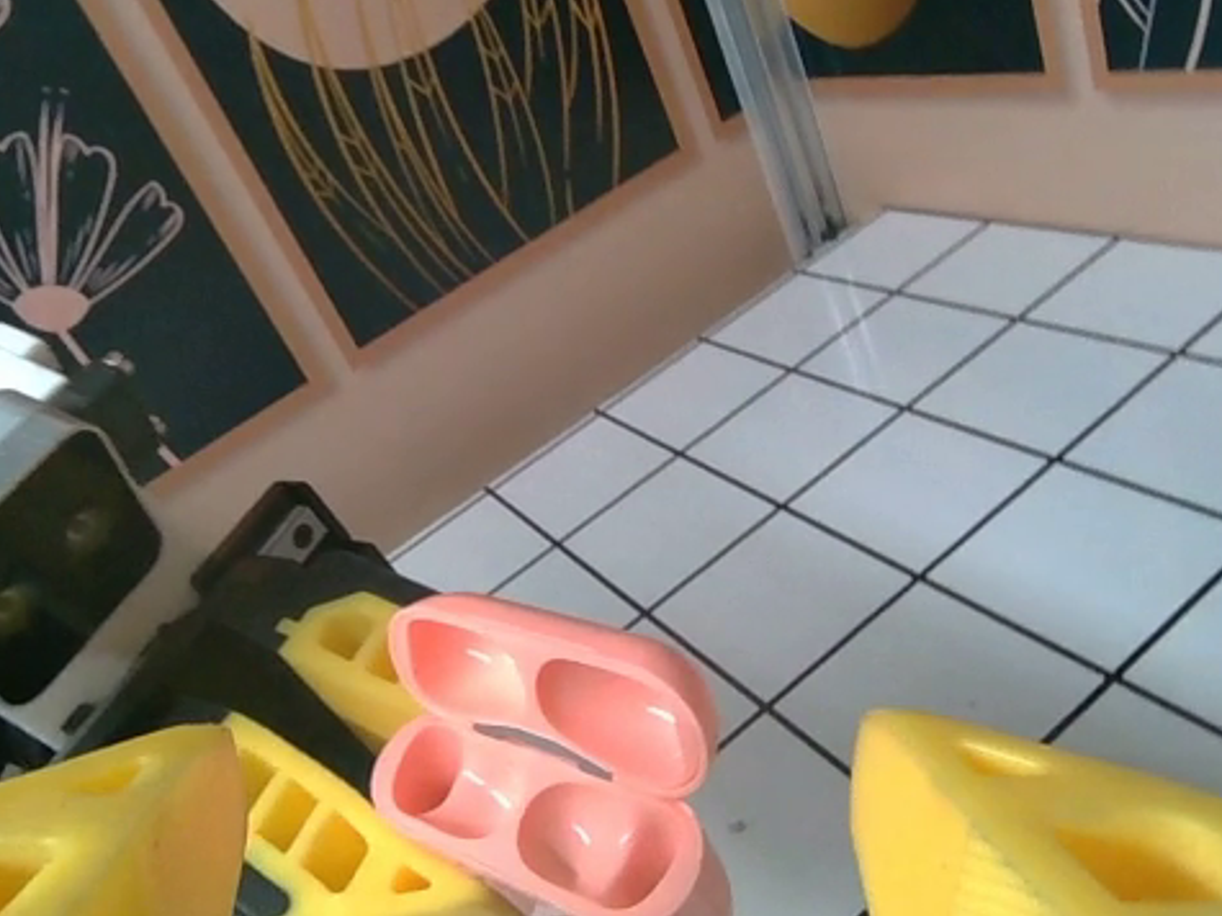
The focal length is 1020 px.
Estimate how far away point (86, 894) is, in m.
0.064
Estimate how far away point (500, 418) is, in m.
0.804
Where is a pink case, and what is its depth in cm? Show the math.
Position in the image: (608, 855)
Edges: (529, 898), (597, 626)
Size in the image = sqrt((597 - 529)^2 + (898 - 626)^2) = 280 px
Physical size: about 4.1 cm
Depth = focal length * physical size / size in the image = 1020 * 4.1 / 280 = 14.9 cm
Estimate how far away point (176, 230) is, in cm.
66.7
